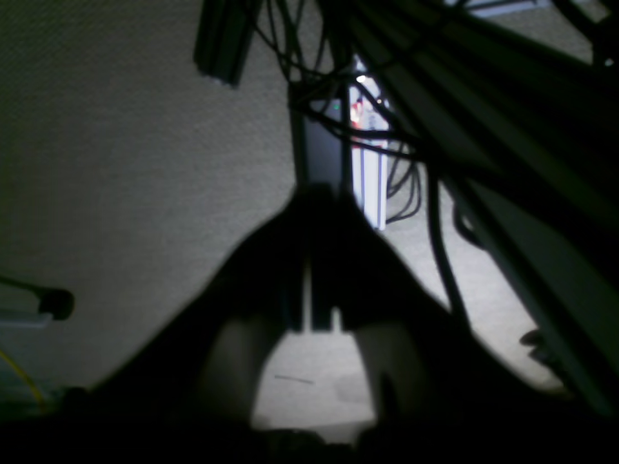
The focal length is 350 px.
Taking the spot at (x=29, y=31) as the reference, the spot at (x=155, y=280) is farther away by 29.3 cm.
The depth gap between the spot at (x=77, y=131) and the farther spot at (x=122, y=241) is 14.2 cm.
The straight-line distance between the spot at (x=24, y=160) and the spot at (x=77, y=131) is 12.1 cm.
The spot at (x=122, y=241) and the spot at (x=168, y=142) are 26.1 cm apart.
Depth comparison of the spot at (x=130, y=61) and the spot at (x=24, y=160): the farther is the spot at (x=24, y=160).
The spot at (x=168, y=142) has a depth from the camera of 61.2 cm.
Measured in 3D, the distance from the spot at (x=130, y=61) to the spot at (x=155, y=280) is 46.0 cm.
